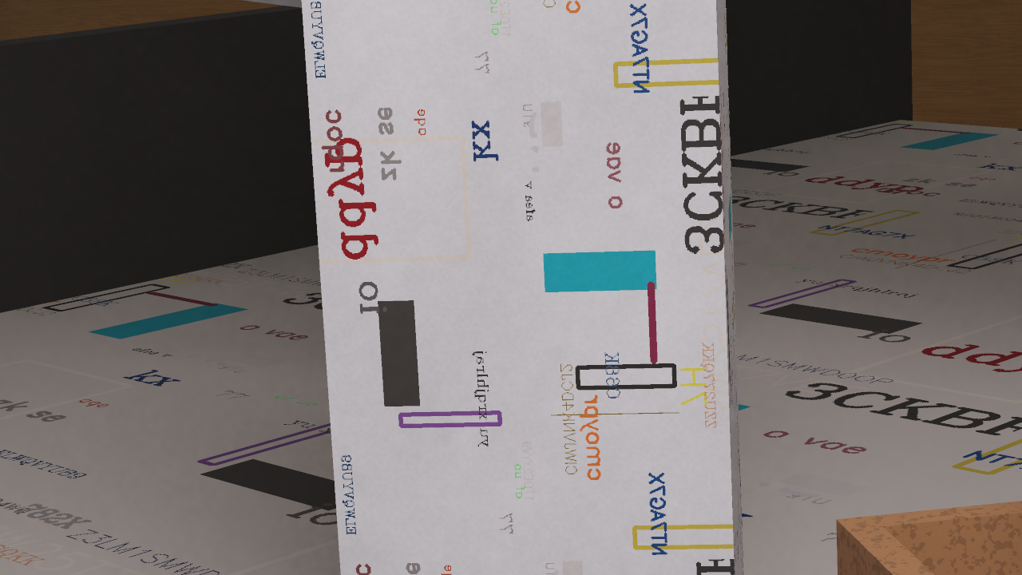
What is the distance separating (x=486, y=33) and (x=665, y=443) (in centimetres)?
8.0

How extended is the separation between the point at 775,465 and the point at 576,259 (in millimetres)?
272

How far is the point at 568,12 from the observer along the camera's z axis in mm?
406

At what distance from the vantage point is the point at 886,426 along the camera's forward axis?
27.90 inches

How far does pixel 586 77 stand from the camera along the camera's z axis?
1.340ft

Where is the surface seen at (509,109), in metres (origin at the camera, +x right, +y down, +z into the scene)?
(0.000, -0.031, 0.411)

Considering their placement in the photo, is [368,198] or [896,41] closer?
[368,198]

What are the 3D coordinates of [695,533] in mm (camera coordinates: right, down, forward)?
(33, 45, 424)

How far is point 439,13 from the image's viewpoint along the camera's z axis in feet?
1.342

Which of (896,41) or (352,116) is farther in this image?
(896,41)

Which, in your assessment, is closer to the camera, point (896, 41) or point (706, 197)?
point (706, 197)

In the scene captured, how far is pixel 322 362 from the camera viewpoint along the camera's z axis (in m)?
0.828

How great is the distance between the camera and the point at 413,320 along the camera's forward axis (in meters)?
0.421

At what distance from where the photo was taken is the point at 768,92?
126.2cm

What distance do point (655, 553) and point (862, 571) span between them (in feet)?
0.214

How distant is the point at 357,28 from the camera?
16.19 inches

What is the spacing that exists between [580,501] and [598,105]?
7.3cm

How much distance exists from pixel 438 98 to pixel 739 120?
848 mm

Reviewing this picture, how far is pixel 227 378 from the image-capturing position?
0.811 m

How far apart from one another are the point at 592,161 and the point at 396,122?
35mm

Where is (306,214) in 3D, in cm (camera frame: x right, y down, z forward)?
(-9.2, -3.3, 104.6)
